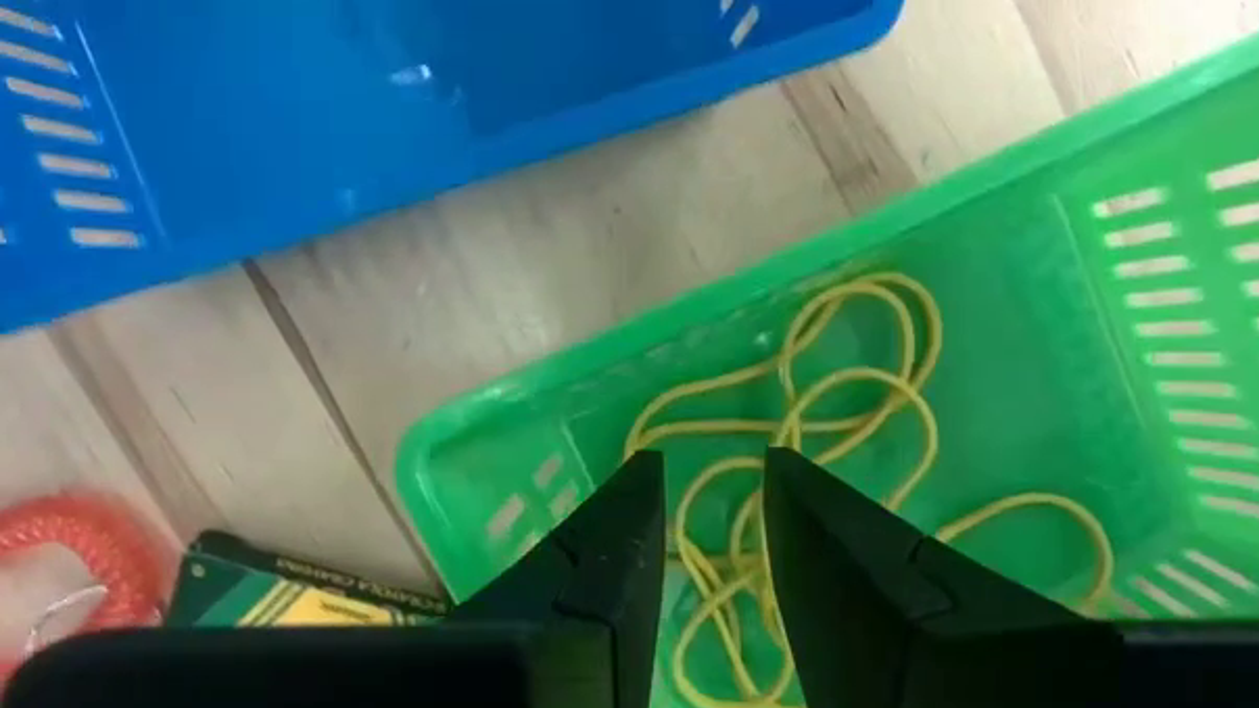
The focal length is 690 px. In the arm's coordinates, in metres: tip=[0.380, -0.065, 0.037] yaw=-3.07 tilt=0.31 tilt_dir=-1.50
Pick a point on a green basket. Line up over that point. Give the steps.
Green basket: pixel (1120, 253)
Spot straight below the gripper: (713, 448)
Error right in the picture ≈ 0.086 m
Error up in the picture ≈ 0.043 m
Picture right, in the arm's axes = (cos(yaw), sin(yaw)) = (cos(-3.07), sin(-3.07)) = (-0.997, -0.072)
Picture up, in the arm's axes = (-sin(yaw), cos(yaw)) = (0.072, -0.997)
Move = error right × picture right + error up × picture up = 0.086 × (-0.997, -0.072) + 0.043 × (0.072, -0.997) = (-0.083, -0.049) m
Target = tip + move = (0.380, -0.065) + (-0.083, -0.049) = (0.297, -0.114) m
Distance to move = √((-0.083)² + (-0.049)²) = 0.096 m
Lined up before moving (within 0.02 m)? 0.096 ≥ 0.02, so no
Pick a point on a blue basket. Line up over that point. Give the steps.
Blue basket: pixel (224, 124)
Spot straight below the gripper: (713, 448)
Error right in the picture ≈ -0.102 m
Error up in the picture ≈ 0.068 m
Picture right, in the arm's axes = (cos(yaw), sin(yaw)) = (cos(-3.07), sin(-3.07)) = (-0.997, -0.072)
Picture up, in the arm's axes = (-sin(yaw), cos(yaw)) = (0.072, -0.997)
Move = error right × picture right + error up × picture up = -0.102 × (-0.997, -0.072) + 0.068 × (0.072, -0.997) = (0.107, -0.060) m
Target = tip + move = (0.380, -0.065) + (0.107, -0.060) = (0.487, -0.125) m
Distance to move = √(0.107² + (-0.060)²) = 0.123 m
Lined up before moving (within 0.02 m)? 0.123 ≥ 0.02, so no
